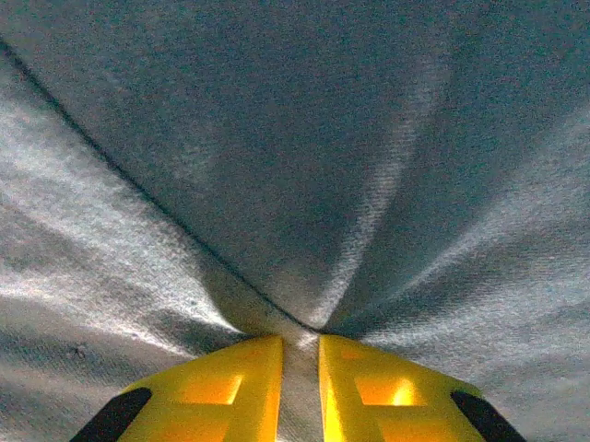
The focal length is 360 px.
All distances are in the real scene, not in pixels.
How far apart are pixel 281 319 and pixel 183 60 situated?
0.060m

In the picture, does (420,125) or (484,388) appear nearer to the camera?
(420,125)

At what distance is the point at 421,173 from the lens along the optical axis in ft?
0.235

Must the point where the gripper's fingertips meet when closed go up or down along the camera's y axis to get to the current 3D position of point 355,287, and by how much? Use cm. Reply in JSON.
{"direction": "up", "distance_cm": 1.9}

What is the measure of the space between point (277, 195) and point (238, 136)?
0.014 metres

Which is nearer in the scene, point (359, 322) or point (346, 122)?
point (346, 122)

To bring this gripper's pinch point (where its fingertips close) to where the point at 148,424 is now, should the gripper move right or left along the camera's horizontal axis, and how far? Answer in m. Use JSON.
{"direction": "left", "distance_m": 0.023}

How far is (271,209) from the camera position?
0.074m

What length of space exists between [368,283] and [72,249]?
6.6 centimetres

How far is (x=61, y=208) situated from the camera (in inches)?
2.83

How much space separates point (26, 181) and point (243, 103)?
46mm

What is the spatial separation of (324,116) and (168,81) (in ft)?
0.092

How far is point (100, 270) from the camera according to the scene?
0.259ft

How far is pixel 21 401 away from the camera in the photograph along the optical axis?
96 mm

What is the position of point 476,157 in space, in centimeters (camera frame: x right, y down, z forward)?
(3.6, -1.2, 7.1)

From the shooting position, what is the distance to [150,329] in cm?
8.7

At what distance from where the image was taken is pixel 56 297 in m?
0.082

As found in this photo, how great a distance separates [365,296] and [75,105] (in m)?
0.071

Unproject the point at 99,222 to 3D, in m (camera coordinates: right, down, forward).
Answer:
(-0.040, 0.000, 0.074)

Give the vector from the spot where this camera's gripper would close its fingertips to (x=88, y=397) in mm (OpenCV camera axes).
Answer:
(-58, 14, 4)

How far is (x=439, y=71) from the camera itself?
6.3cm

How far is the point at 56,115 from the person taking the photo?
0.064 m

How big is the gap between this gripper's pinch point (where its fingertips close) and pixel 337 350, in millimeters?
18

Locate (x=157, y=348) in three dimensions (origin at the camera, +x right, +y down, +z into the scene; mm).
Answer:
(-35, 32, 90)
